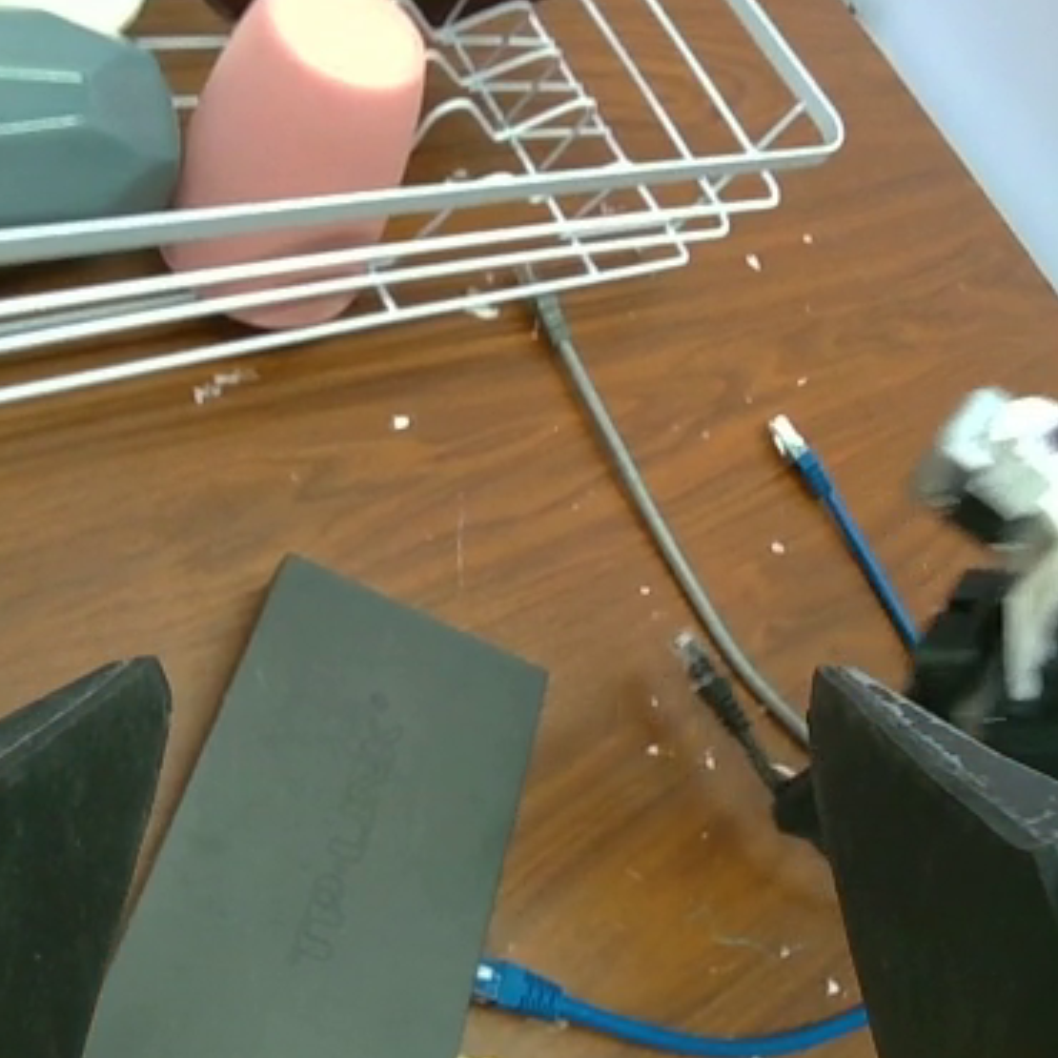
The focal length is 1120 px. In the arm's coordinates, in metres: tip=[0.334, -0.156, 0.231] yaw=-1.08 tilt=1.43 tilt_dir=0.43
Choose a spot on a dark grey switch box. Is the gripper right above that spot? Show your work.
Dark grey switch box: at (287, 982)
Spot straight below the gripper: (195, 955)
Error right in the image ≈ 0.025 m
Error up in the image ≈ -0.004 m
Image right, in the arm's axes = (cos(yaw), sin(yaw)) = (cos(-1.08), sin(-1.08)) = (0.471, -0.882)
Image up, in the arm's axes = (-sin(yaw), cos(yaw)) = (0.882, 0.471)
Move = error right · image right + error up · image up = 0.025 · (0.471, -0.882) + (-0.004) · (0.882, 0.471) = (0.008, -0.024) m
New position = tip + move = (0.334, -0.156) + (0.008, -0.024) = (0.342, -0.180) m
Distance to move = √(0.008² + (-0.024)²) = 0.025 m
Lined up (within 0.02 m)? 0.025 ≥ 0.02, so no
